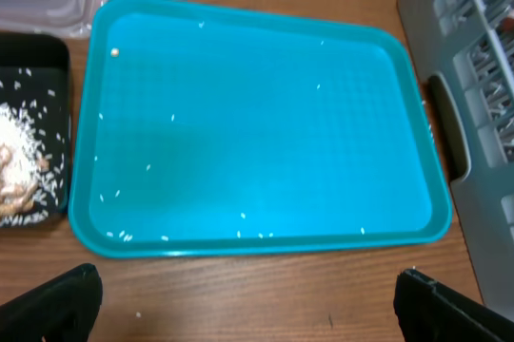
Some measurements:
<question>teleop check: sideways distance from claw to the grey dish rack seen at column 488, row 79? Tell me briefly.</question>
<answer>Probably 0.280 m right.</answer>
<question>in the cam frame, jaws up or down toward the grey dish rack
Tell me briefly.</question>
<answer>Nudge it up.</answer>
